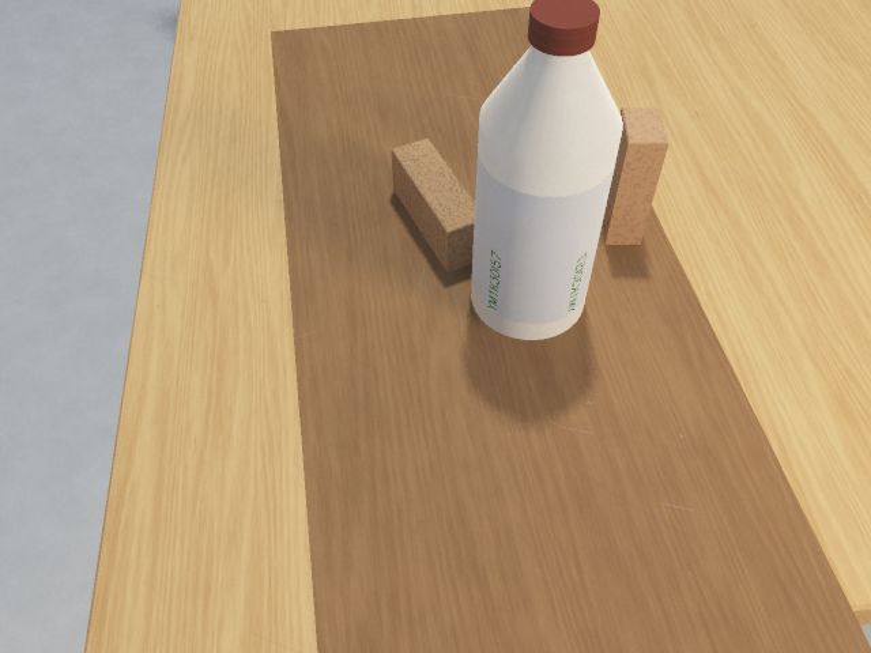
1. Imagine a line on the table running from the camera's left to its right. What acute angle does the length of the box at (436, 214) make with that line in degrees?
65
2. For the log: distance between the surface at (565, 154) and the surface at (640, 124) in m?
0.120
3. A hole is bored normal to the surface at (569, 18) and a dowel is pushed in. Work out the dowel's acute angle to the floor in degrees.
90
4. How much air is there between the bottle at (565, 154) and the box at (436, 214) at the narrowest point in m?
0.004
